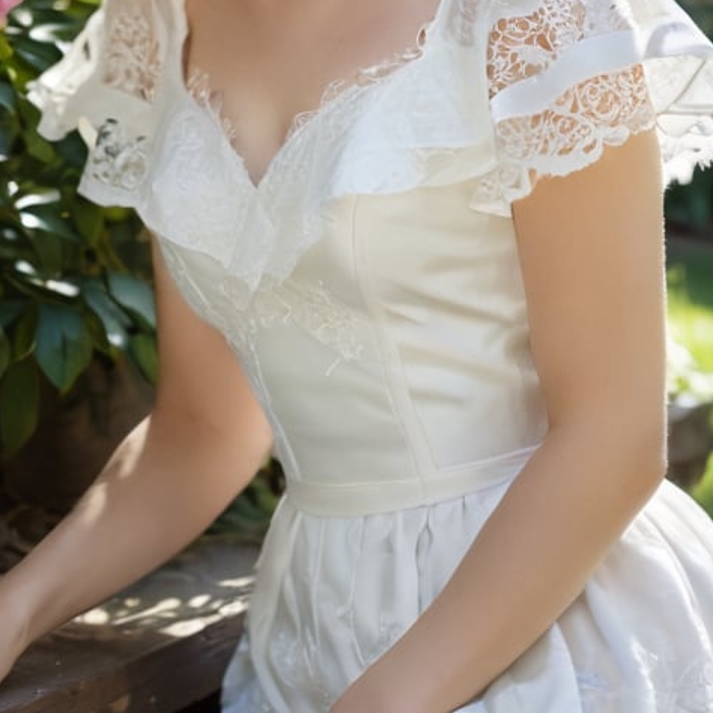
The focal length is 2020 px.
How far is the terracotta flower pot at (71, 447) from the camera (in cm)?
255.7
